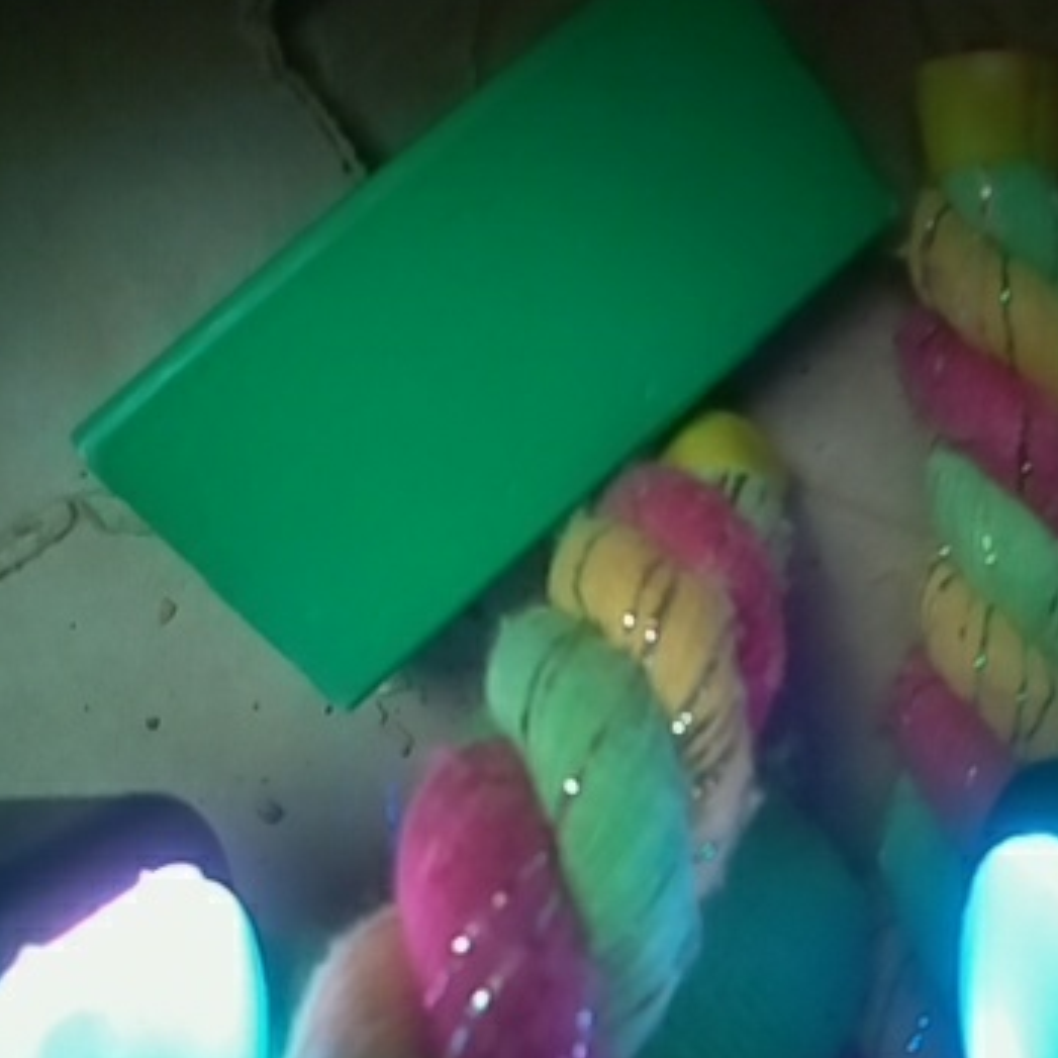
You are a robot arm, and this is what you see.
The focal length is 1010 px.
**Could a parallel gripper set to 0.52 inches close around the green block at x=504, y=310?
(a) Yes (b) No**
(b)

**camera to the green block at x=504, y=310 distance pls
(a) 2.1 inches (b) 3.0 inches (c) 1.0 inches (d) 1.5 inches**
(b)

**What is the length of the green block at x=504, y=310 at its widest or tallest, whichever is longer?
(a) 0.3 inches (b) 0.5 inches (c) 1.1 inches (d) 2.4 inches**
(d)

